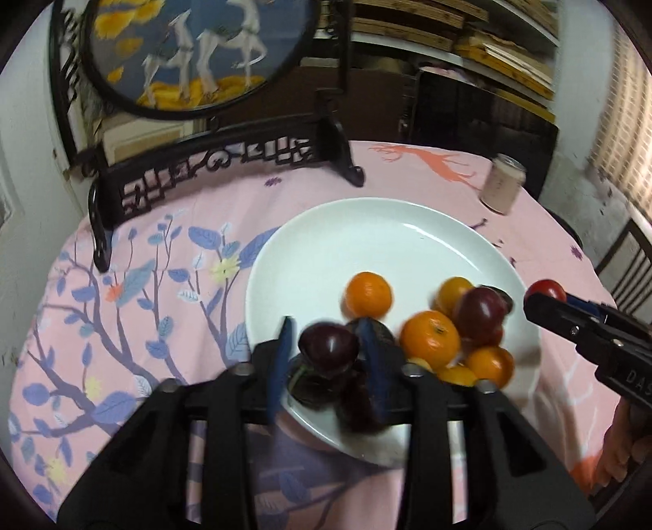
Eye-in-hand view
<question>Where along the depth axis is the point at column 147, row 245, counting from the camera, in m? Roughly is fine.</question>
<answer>0.24m.</answer>
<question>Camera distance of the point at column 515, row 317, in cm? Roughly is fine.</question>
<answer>19cm.</answer>
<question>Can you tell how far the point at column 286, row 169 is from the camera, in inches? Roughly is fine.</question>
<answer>15in.</answer>
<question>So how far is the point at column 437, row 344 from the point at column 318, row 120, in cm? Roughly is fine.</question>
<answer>34cm.</answer>
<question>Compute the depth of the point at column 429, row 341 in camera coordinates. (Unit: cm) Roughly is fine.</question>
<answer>15cm.</answer>
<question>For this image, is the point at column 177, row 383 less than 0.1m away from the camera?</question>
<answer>Yes.</answer>
